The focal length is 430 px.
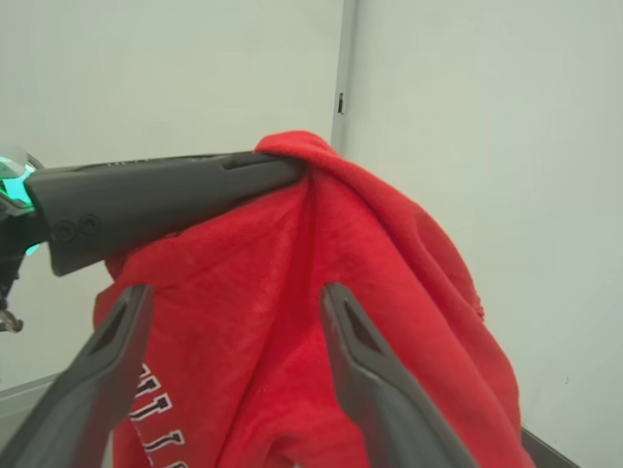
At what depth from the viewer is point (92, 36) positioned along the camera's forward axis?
585 mm

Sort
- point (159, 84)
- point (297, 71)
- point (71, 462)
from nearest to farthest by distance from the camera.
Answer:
point (71, 462) → point (159, 84) → point (297, 71)

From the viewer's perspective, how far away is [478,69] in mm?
697

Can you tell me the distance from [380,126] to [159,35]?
0.43 metres

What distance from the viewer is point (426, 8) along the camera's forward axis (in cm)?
75.2

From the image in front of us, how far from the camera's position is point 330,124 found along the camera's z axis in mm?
888

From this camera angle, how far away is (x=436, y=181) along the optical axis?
789 mm

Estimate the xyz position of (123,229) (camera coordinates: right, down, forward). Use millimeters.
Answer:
(-60, -2, 131)

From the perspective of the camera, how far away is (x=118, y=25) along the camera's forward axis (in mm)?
602

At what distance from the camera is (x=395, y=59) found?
32.27 inches

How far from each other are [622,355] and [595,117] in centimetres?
30.2

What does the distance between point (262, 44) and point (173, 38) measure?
154 millimetres

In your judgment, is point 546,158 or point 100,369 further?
point 546,158

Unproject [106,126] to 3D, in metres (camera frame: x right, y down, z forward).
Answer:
(-0.304, -0.162, 0.624)

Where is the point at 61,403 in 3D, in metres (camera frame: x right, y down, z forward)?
(-0.045, 0.030, 0.069)

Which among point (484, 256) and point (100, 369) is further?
point (484, 256)

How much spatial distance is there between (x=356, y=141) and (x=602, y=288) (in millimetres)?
510

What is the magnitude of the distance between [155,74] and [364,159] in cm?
43.7

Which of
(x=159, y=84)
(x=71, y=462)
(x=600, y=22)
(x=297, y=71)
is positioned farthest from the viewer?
(x=297, y=71)

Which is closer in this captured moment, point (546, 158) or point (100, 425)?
point (100, 425)

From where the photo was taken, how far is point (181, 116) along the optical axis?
68.7cm

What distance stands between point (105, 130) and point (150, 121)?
0.230ft

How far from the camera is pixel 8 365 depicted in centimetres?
60.3
